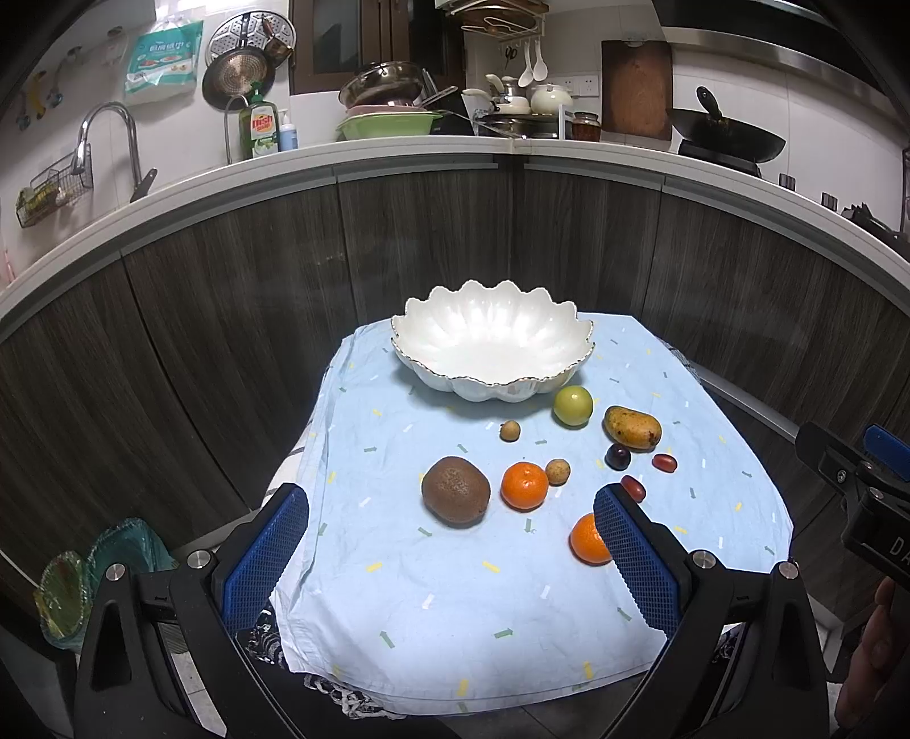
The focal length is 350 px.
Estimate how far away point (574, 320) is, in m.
0.495
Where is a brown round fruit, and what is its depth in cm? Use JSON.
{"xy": [456, 488], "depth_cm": 28.5}
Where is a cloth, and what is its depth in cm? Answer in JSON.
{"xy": [427, 617], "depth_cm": 23.0}
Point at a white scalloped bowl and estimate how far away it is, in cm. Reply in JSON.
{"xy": [478, 342], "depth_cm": 54.7}
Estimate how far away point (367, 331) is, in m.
0.596
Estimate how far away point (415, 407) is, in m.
0.433
